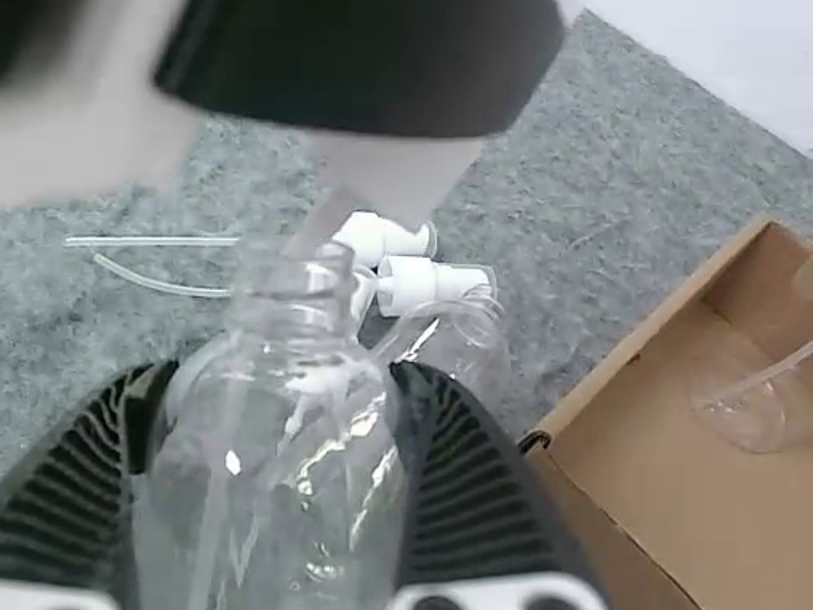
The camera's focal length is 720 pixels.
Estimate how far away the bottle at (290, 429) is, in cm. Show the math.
True size ~ 3.8 cm
Endpoints: (157, 429), (396, 429)
Size in the image = 396 - 157 = 239 px
Depth = focal length * true size / size in the image = 720 * 3.8 / 239 = 11.4 cm
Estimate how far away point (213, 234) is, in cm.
28.8
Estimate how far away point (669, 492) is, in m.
0.266
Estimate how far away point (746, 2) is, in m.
0.410
